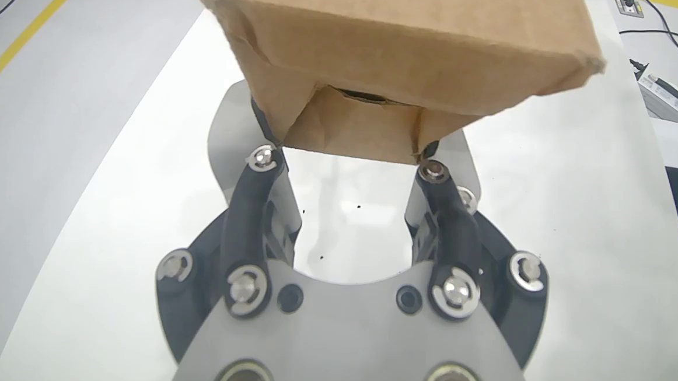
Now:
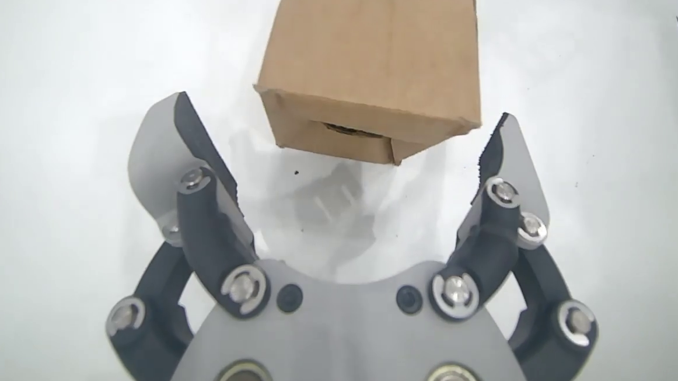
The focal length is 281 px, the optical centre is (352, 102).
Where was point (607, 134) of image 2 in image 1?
[568, 209]
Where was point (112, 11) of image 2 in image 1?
[200, 150]
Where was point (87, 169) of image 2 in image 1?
hidden
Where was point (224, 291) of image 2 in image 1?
on the gripper
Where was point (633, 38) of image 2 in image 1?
[591, 120]
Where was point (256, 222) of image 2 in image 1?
hidden
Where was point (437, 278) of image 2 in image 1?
on the gripper
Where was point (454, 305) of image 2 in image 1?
on the gripper
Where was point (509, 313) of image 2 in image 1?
hidden
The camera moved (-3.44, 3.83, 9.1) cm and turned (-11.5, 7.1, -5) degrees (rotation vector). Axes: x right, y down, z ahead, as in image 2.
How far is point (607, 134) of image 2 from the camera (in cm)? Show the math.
In image 1: (568, 209)
Lens distortion: too large to triangulate
Depth ≈ 21.1 cm
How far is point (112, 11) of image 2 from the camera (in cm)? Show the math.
In image 1: (200, 150)
Lens distortion: too large to triangulate
Depth ≈ 17.7 cm
